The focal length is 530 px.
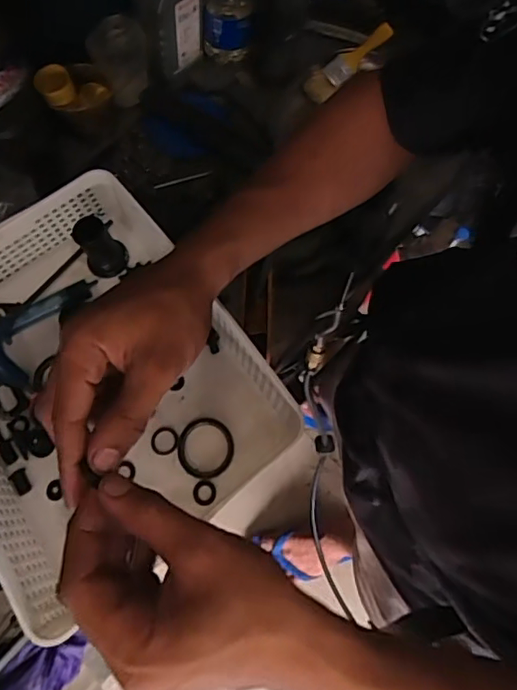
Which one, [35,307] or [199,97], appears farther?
[199,97]

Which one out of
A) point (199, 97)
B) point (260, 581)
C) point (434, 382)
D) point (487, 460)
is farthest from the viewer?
point (199, 97)

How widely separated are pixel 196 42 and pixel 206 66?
41 mm

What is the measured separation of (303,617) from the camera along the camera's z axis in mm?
292

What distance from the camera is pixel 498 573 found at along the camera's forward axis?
0.346 meters

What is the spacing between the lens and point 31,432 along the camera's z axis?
0.513m

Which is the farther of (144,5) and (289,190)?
(144,5)

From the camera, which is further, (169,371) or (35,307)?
(35,307)

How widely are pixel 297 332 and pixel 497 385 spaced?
0.281m

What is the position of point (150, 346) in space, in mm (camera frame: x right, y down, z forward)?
(-62, -3, 302)

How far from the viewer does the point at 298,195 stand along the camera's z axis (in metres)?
0.368

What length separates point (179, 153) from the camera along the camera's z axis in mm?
622

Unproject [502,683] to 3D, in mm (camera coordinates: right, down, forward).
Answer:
(128, 171, 337)

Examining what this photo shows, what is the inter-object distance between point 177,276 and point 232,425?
0.238 meters

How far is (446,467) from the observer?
1.230ft

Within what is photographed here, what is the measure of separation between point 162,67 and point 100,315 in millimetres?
467

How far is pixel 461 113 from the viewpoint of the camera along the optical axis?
333mm

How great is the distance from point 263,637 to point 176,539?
0.189 feet

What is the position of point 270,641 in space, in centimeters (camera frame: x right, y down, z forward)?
(0.4, 13.0, 28.3)

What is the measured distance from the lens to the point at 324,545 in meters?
1.293

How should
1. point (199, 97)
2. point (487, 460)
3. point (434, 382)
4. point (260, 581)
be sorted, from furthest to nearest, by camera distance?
point (199, 97) > point (434, 382) > point (487, 460) > point (260, 581)

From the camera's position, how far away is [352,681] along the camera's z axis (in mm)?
293
